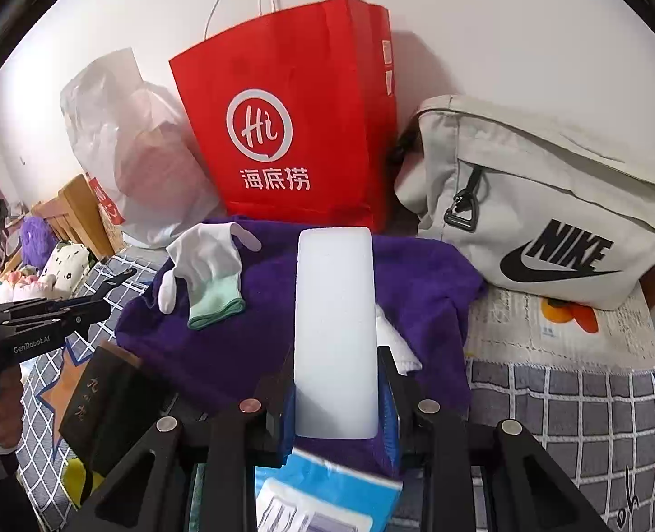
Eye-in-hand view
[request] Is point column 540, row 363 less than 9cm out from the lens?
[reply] No.
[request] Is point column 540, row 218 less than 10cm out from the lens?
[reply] No.
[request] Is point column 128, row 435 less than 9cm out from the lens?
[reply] No.
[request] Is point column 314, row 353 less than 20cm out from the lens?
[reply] Yes.
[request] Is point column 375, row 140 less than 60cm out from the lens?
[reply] Yes.
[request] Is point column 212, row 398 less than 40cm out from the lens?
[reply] Yes.
